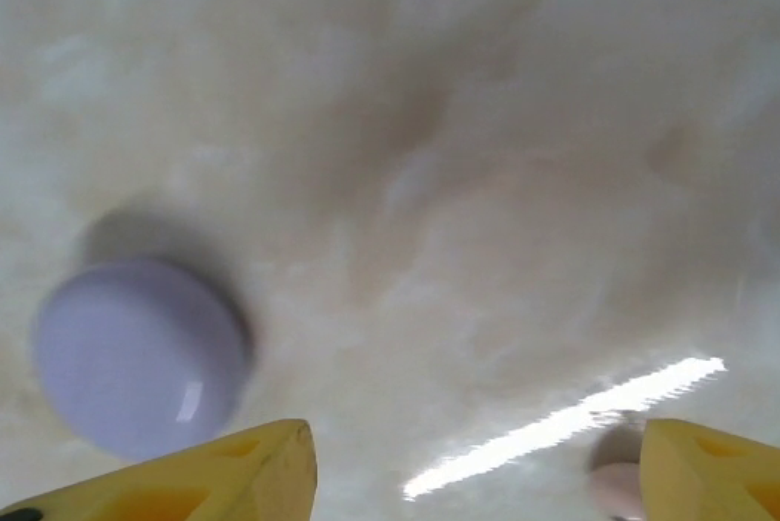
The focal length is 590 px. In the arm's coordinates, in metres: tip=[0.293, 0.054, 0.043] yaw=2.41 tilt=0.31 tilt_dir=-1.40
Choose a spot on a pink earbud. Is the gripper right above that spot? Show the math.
Pink earbud: pixel (611, 489)
Where the gripper would land: (517, 349)
Offset right in the image ≈ 0.022 m
Offset up in the image ≈ -0.031 m
Image right, in the arm's axes = (cos(yaw), sin(yaw)) = (cos(2.41), sin(2.41)) = (-0.744, 0.668)
Image up, in the arm's axes = (-sin(yaw), cos(yaw)) = (-0.668, -0.744)
Move = offset right * image right + offset up * image up = 0.022 * (-0.744, 0.668) + (-0.031) * (-0.668, -0.744) = (0.004, 0.038) m
New position = tip + move = (0.293, 0.054) + (0.004, 0.038) = (0.297, 0.092) m
Distance to move = sqrt(0.004^2 + 0.038^2) = 0.038 m
Lined up (within 0.02 m)? 0.038 >= 0.02, so no
